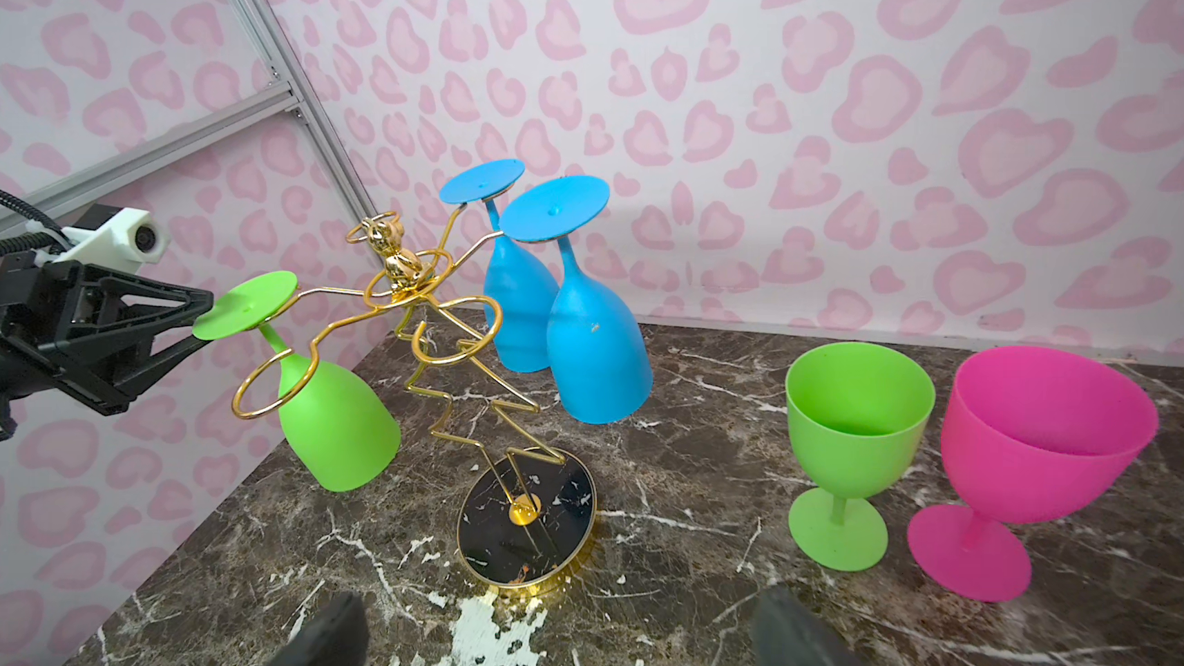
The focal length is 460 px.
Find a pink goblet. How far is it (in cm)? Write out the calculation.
Location: (1046, 423)
Opposite edges: (919, 564), (1092, 360)
Apparent size = √((1092 - 919)² + (564 - 360)²) = 267 px
Real size ≈ 18.4 cm
Depth = focal length · real size / apparent size = 460 · 18.4 / 267 = 31.7 cm
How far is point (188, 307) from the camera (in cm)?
32.1
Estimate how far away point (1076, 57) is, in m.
0.367
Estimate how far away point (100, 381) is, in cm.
31.0
